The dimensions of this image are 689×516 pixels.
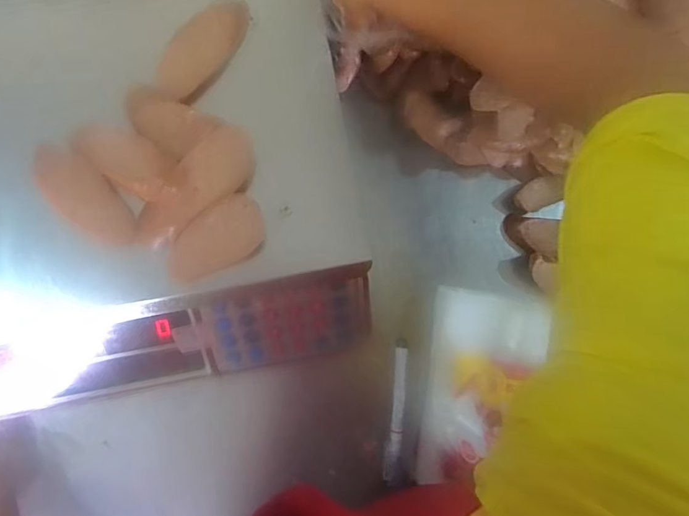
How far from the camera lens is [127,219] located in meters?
0.337

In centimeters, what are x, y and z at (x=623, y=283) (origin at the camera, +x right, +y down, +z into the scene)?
(12.0, 1.1, 21.9)

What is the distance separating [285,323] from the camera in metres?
0.394

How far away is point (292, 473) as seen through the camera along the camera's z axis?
459mm

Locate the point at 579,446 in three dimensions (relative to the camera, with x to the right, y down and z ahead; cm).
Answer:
(8.9, 7.2, 19.1)

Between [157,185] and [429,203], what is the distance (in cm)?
27.2

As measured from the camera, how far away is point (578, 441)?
0.192m

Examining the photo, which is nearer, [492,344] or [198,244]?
[198,244]

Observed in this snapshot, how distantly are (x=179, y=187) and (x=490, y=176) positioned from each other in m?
0.313

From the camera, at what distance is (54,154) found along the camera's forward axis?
0.313m

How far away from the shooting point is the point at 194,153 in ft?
1.067

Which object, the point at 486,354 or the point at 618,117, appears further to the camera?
the point at 486,354

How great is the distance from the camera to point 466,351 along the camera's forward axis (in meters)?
0.444

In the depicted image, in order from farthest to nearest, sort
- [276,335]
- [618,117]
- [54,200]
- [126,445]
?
[126,445], [276,335], [54,200], [618,117]

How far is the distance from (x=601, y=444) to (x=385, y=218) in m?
0.320

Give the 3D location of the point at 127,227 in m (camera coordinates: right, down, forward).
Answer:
(-0.158, -0.022, 0.338)

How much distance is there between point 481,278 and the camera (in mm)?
485

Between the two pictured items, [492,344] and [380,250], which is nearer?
[492,344]

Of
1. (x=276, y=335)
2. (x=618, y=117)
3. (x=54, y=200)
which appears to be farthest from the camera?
(x=276, y=335)

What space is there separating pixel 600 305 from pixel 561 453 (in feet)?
0.220

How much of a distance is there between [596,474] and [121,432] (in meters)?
0.404

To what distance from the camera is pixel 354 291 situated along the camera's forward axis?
0.387 metres

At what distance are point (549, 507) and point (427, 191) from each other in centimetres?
33.9
